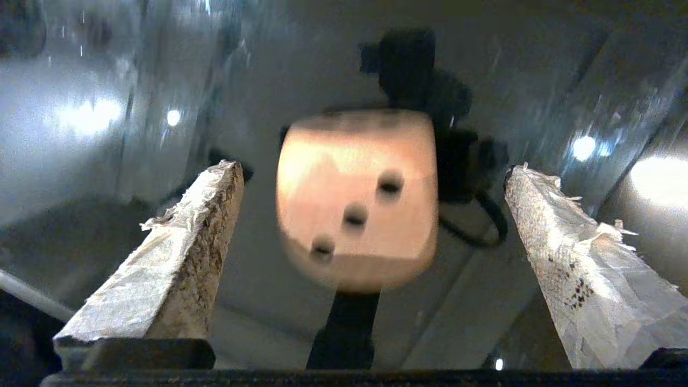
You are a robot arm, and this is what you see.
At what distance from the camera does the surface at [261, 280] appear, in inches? ~7.4 in
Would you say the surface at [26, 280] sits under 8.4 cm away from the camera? no
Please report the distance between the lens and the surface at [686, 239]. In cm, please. ~14.2 cm
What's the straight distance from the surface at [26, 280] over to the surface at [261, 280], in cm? ~14.9 cm
